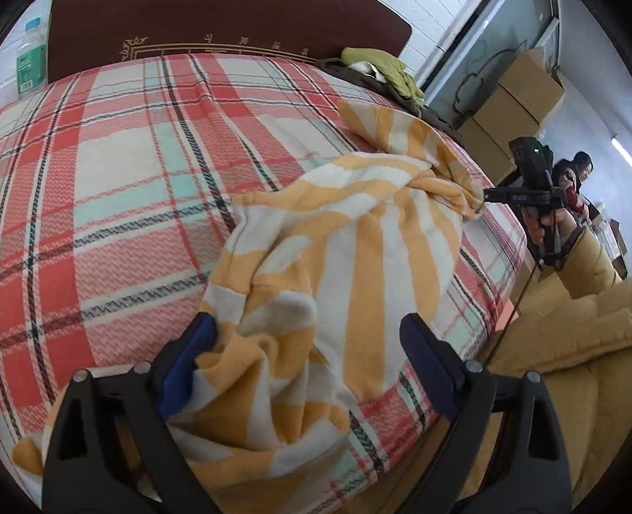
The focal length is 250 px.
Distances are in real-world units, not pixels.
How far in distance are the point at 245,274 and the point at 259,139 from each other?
15.9cm

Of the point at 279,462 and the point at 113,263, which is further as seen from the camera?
the point at 113,263

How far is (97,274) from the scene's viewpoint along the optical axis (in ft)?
0.35

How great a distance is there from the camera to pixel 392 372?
0.15 metres

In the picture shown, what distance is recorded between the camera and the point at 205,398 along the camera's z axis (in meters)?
0.08

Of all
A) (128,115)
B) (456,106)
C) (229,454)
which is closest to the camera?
(229,454)

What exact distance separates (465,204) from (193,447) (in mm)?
361

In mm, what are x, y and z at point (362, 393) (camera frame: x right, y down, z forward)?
(30, 87, 138)

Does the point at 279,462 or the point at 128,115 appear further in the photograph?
the point at 128,115

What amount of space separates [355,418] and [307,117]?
1.059 feet

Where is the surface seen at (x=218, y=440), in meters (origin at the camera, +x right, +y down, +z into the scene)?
(-0.043, 0.084, 0.083)

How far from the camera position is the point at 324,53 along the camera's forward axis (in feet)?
1.45

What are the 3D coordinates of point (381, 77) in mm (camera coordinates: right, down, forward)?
(156, -413, 446)

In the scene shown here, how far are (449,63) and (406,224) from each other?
36.32 inches

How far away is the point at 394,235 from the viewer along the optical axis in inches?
7.70

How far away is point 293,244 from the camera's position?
14.0 centimetres

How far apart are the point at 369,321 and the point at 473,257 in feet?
0.73

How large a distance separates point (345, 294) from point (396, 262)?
5.5 centimetres

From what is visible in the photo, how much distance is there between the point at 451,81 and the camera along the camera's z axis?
0.73 m

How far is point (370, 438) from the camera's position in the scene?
0.12 metres

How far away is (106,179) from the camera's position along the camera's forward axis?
0.14 meters

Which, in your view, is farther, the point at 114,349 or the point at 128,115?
the point at 128,115

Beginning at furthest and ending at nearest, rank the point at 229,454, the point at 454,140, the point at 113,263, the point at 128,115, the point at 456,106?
the point at 456,106 > the point at 454,140 > the point at 128,115 > the point at 113,263 > the point at 229,454
